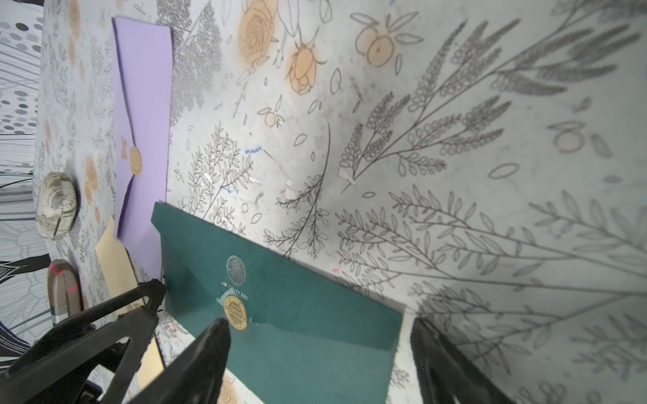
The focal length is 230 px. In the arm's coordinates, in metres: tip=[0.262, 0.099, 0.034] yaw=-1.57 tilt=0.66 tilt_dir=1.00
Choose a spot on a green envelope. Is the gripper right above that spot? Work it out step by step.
Green envelope: pixel (313, 351)
Spot straight below the gripper: (345, 305)
Offset right in the image: about -0.020 m
Offset up in the image: about -0.033 m
Image right, in the arm's axes = (cos(yaw), sin(yaw)) = (cos(-1.57), sin(-1.57)) = (0.001, -1.000)
Image up, in the arm's axes = (-sin(yaw), cos(yaw)) = (1.000, 0.001)
Move = offset right * image right + offset up * image up = -0.020 * (0.001, -1.000) + (-0.033) * (1.000, 0.001) = (-0.033, 0.020) m
Target = tip + move = (0.262, 0.099) + (-0.033, 0.020) = (0.229, 0.119) m
Length of the move = sqrt((-0.033)^2 + 0.020^2) = 0.039 m
Lined up (within 0.02 m)? 0.039 >= 0.02, so no
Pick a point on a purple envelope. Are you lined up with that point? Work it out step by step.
Purple envelope: pixel (142, 51)
Spot straight below the gripper: (345, 305)
Offset right in the image: about -0.186 m
Offset up in the image: about 0.152 m
Image right, in the arm's axes = (cos(yaw), sin(yaw)) = (cos(-1.57), sin(-1.57)) = (0.001, -1.000)
Image up, in the arm's axes = (-sin(yaw), cos(yaw)) = (1.000, 0.001)
Move = offset right * image right + offset up * image up = -0.186 * (0.001, -1.000) + 0.152 * (1.000, 0.001) = (0.152, 0.186) m
Target = tip + move = (0.262, 0.099) + (0.152, 0.186) = (0.414, 0.285) m
Length of the move = sqrt(0.152^2 + 0.186^2) = 0.240 m
Lined up (within 0.02 m)? 0.240 >= 0.02, so no
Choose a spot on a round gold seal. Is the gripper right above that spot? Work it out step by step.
Round gold seal: pixel (234, 307)
Spot straight below the gripper: (345, 305)
Offset right in the image: about -0.088 m
Offset up in the image: about -0.030 m
Image right, in the arm's axes = (cos(yaw), sin(yaw)) = (cos(-1.57), sin(-1.57)) = (0.001, -1.000)
Image up, in the arm's axes = (-sin(yaw), cos(yaw)) = (1.000, 0.001)
Move = offset right * image right + offset up * image up = -0.088 * (0.001, -1.000) + (-0.030) * (1.000, 0.001) = (-0.030, 0.088) m
Target = tip + move = (0.262, 0.099) + (-0.030, 0.088) = (0.232, 0.187) m
Length of the move = sqrt((-0.030)^2 + 0.088^2) = 0.093 m
Lined up (within 0.02 m)? 0.093 >= 0.02, so no
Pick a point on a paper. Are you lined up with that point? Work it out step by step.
Paper: pixel (111, 251)
Spot straight below the gripper: (345, 305)
Offset right in the image: about -0.343 m
Offset up in the image: about -0.040 m (measured parallel to the ground, though from here the point appears above the landing spot)
Image right, in the arm's axes = (cos(yaw), sin(yaw)) = (cos(-1.57), sin(-1.57)) = (0.001, -1.000)
Image up, in the arm's axes = (-sin(yaw), cos(yaw)) = (1.000, 0.001)
Move = offset right * image right + offset up * image up = -0.343 * (0.001, -1.000) + (-0.040) * (1.000, 0.001) = (-0.040, 0.343) m
Target = tip + move = (0.262, 0.099) + (-0.040, 0.343) = (0.222, 0.442) m
Length of the move = sqrt((-0.040)^2 + 0.343^2) = 0.345 m
Lined up (within 0.02 m)? 0.345 >= 0.02, so no
